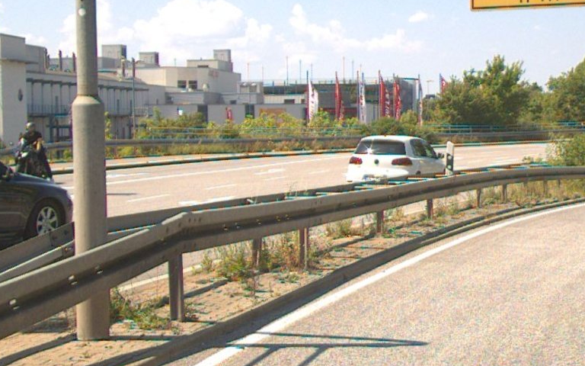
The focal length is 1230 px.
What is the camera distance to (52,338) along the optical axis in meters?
9.11

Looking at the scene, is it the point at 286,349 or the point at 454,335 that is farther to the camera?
the point at 454,335

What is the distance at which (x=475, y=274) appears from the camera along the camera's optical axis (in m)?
14.1

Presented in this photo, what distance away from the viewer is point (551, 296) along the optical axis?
40.2 ft

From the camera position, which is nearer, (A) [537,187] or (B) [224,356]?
(B) [224,356]

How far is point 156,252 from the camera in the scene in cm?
914

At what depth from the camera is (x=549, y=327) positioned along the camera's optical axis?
10.2 meters

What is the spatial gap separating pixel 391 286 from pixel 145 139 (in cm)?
5457

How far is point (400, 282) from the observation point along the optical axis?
43.6 ft

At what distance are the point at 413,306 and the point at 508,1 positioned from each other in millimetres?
28943

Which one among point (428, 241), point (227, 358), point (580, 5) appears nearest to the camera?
point (227, 358)

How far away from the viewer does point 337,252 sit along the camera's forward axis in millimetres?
15533

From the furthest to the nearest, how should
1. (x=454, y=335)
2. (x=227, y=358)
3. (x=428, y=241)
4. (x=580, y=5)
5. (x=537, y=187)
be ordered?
(x=580, y=5) → (x=537, y=187) → (x=428, y=241) → (x=454, y=335) → (x=227, y=358)

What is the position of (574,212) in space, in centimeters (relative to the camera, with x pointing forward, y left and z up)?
(2570, -598, -61)

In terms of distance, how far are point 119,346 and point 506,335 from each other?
3076mm

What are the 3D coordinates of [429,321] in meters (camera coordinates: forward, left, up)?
(10.44, -1.16, -1.12)

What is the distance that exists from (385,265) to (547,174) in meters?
14.7

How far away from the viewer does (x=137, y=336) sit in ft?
30.0

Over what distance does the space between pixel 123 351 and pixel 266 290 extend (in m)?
3.29

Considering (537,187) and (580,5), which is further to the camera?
(580,5)

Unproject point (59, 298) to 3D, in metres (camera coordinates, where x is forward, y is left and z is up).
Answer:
(7.71, 1.39, -0.66)

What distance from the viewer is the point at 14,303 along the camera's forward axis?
7.23m

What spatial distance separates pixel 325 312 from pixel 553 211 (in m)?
15.7
